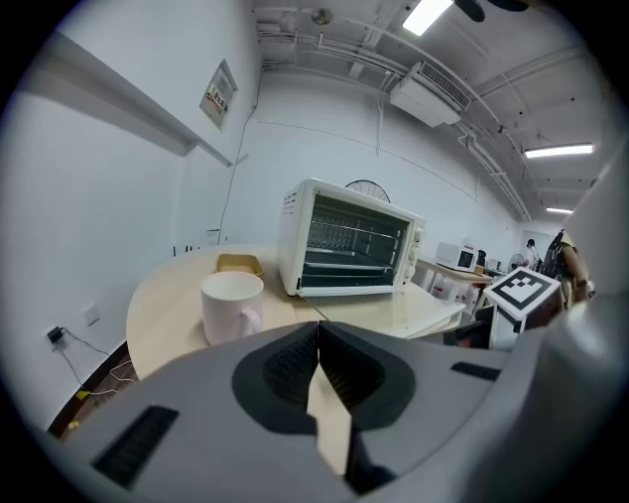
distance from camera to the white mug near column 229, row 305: 14.5cm
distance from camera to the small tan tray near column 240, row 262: 43.3cm
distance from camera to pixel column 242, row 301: 15.1cm
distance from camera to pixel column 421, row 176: 185.2cm
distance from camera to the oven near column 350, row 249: 62.7cm
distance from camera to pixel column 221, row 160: 128.6cm
